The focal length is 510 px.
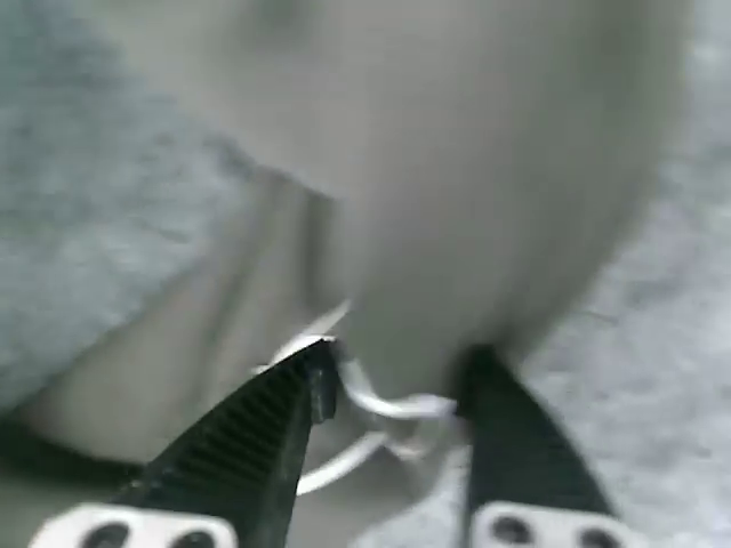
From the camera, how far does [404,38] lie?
0.100 meters

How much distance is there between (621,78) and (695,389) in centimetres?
9.5

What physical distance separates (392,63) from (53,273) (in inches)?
4.15

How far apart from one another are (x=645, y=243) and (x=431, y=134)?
61 millimetres

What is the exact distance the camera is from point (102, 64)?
0.362ft

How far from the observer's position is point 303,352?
12.5 centimetres

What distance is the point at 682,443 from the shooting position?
0.159m

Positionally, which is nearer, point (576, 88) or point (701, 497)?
point (576, 88)

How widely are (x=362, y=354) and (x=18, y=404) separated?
0.380 feet

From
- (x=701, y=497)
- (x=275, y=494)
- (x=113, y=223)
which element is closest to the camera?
(x=275, y=494)

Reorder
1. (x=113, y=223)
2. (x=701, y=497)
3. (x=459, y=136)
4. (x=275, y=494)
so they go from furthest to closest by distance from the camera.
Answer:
(x=701, y=497) → (x=113, y=223) → (x=459, y=136) → (x=275, y=494)

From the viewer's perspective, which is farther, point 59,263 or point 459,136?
point 59,263

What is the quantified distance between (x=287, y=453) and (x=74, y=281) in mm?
83

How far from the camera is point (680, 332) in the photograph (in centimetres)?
13.7

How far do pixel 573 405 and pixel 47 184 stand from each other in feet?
0.503

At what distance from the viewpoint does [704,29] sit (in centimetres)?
10.1

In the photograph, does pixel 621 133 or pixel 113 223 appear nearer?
pixel 621 133

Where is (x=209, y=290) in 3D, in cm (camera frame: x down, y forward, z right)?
(0.4, 13.9, -4.5)

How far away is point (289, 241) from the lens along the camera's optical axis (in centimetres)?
12.5

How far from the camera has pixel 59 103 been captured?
11.5 cm

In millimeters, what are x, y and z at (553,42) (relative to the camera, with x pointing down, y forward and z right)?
(-45, 99, 34)

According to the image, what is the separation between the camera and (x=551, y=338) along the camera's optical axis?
138mm

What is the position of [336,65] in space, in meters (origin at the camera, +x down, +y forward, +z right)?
(-0.042, 0.103, -0.008)
